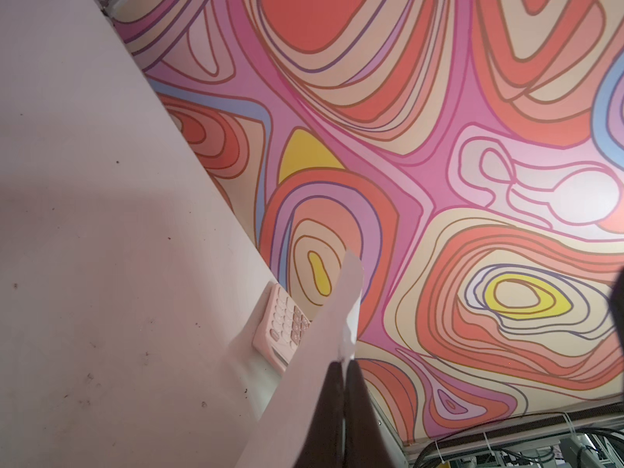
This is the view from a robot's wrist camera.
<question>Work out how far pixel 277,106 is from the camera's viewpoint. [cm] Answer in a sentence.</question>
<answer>It's roughly 41.5 cm from the lens.</answer>
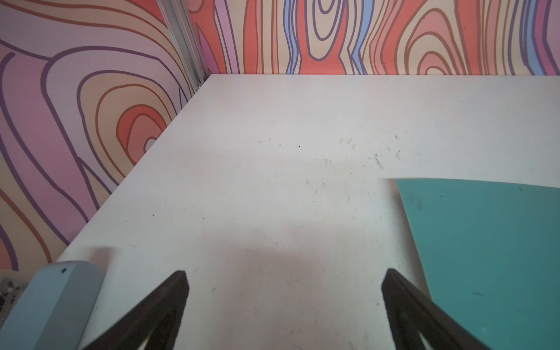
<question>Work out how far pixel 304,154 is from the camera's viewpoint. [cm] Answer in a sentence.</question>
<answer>It's roughly 24.7 cm from the lens.</answer>
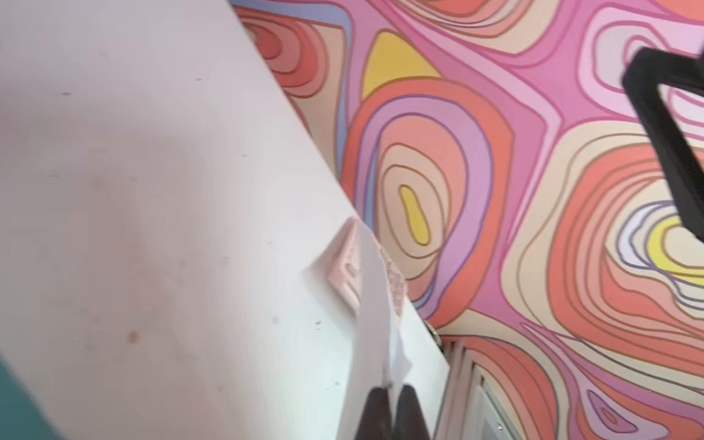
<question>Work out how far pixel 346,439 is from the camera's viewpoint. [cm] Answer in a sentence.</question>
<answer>It's roughly 12.6 cm from the lens.</answer>
